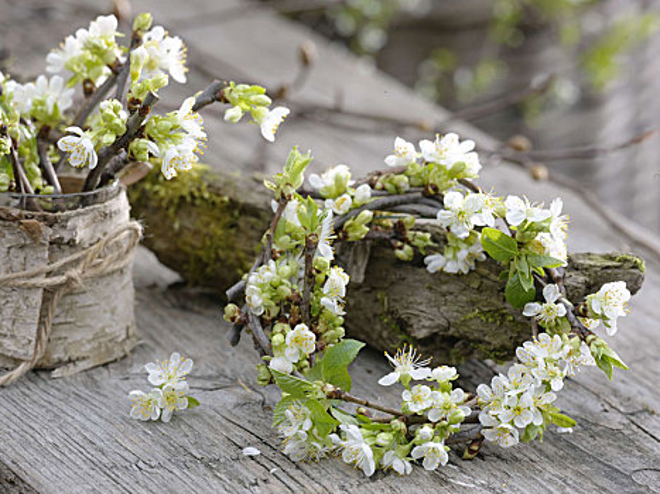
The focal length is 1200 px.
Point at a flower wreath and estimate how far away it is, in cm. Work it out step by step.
Position in the image: (428, 394)
Opposite edges: (228, 295), (615, 326)
Size in pixels = √((615 - 228)² + (326 - 295)²) = 388 px
Actual size ≈ 19.8 cm
Distance = focal length × actual size / size in pixels = 1200 × 19.8 / 388 = 61.2 cm
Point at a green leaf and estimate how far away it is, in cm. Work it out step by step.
Position in the image: (337, 364)
Opposite edges: (321, 380), (356, 340)
Size in pixels = √((356 - 321)² + (380 - 340)²) = 53 px
Actual size ≈ 2.6 cm
Distance = focal length × actual size / size in pixels = 1200 × 2.6 / 53 = 58.9 cm
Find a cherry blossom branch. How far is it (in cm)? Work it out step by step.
Position in the image: (120, 140)
Opposite edges: (84, 189), (154, 95)
Size in pixels = √((154 - 84)² + (189 - 95)²) = 117 px
Actual size ≈ 5.9 cm
Distance = focal length × actual size / size in pixels = 1200 × 5.9 / 117 = 60.5 cm
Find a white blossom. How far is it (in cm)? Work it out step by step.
Position in the image: (44, 93)
Opposite edges: (14, 95), (72, 95)
Size in pixels = 72 - 14 = 58 px
Actual size ≈ 3.3 cm
Distance = focal length × actual size / size in pixels = 1200 × 3.3 / 58 = 68.3 cm
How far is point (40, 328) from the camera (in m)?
0.66
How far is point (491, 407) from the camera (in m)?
0.60
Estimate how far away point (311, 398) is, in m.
0.58
